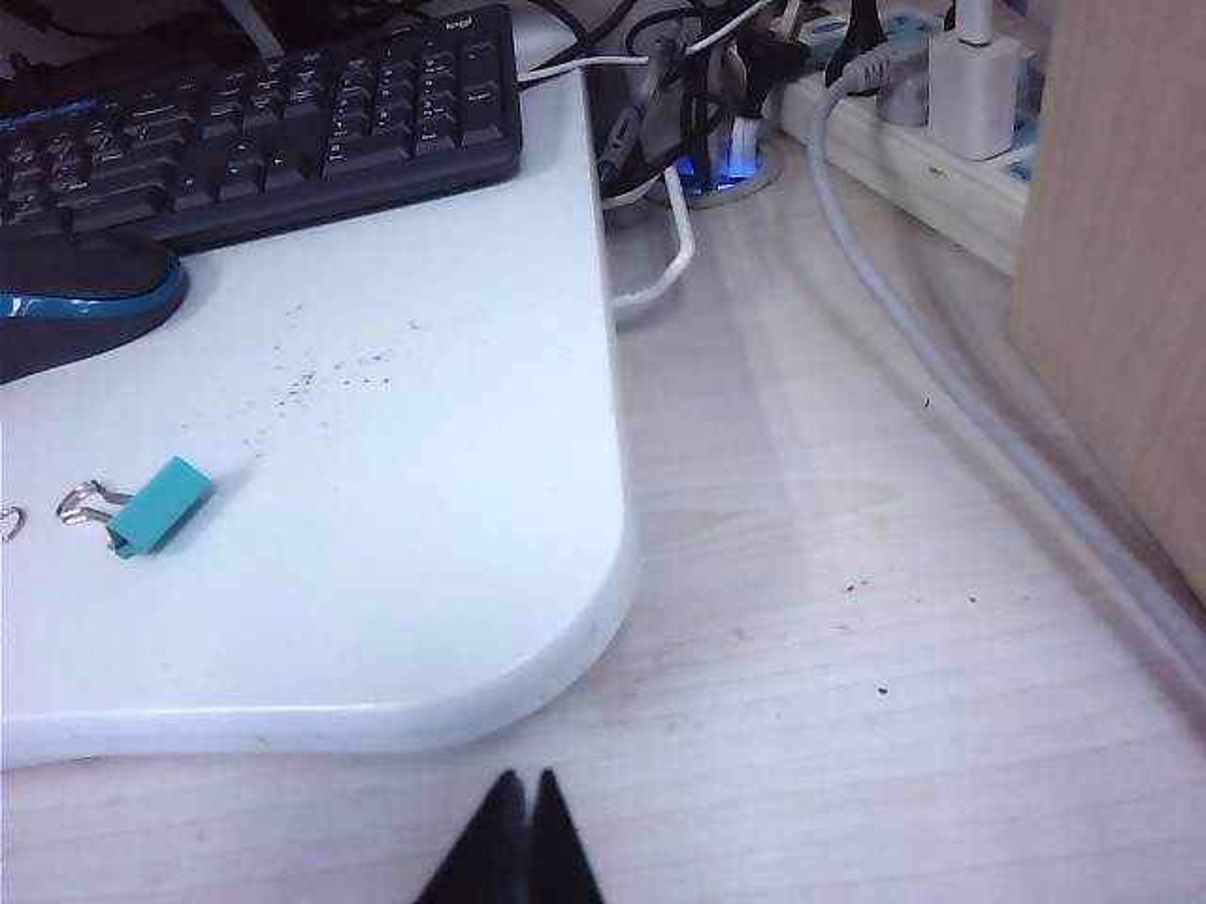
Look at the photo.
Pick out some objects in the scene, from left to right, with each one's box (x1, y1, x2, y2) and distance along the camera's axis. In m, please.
- black keyboard: [0, 6, 522, 250], 0.363 m
- black computer mouse: [0, 234, 187, 384], 0.298 m
- teal binder clip: [57, 458, 211, 557], 0.223 m
- white cable: [612, 166, 695, 318], 0.341 m
- black cable: [680, 49, 712, 185], 0.456 m
- white power strip: [767, 2, 1038, 275], 0.339 m
- white cable: [808, 55, 1206, 684], 0.220 m
- white power adapter: [927, 0, 1023, 160], 0.326 m

